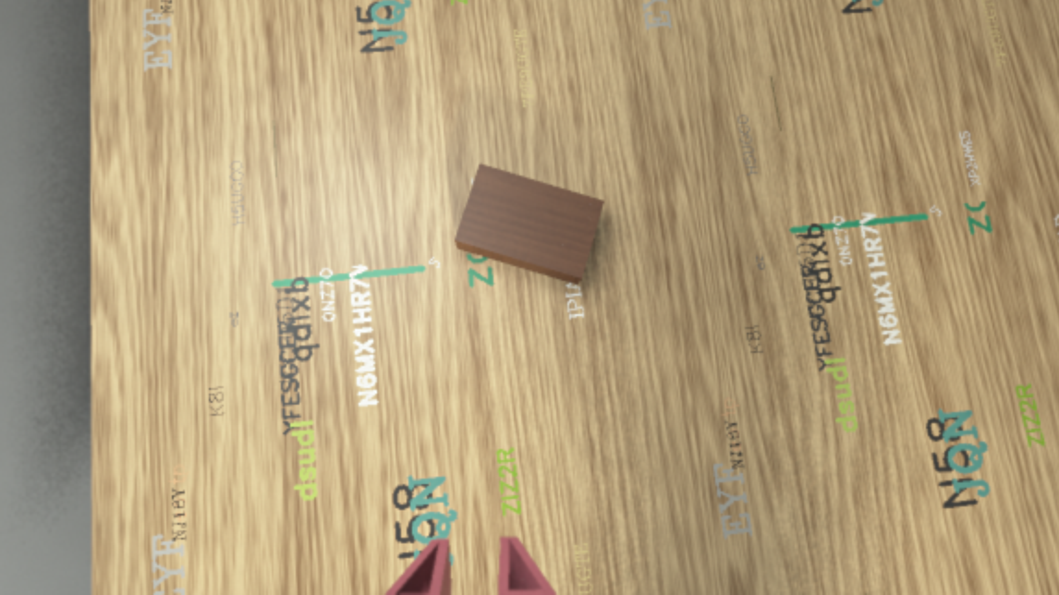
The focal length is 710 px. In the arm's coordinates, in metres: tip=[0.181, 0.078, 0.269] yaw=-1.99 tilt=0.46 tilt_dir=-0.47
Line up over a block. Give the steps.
Block: pixel (529, 224)
Where the gripper would land: (494, 459)
Offset right in the image ≈ 0.020 m
Offset up in the image ≈ 0.120 m
Image right, in the arm's axes = (cos(yaw), sin(yaw)) = (cos(-1.99), sin(-1.99)) = (-0.407, -0.913)
Image up, in the arm's axes = (-sin(yaw), cos(yaw)) = (0.913, -0.407)
Move = offset right × image right + offset up × image up = 0.020 × (-0.407, -0.913) + 0.120 × (0.913, -0.407) = (0.101, -0.067) m
Goal = tip + move = (0.181, 0.078) + (0.101, -0.067) = (0.282, 0.011) m
Distance to move = √(0.101² + (-0.067)²) = 0.121 m
Lined up before moving (within 0.02 m)? 0.121 ≥ 0.02, so no
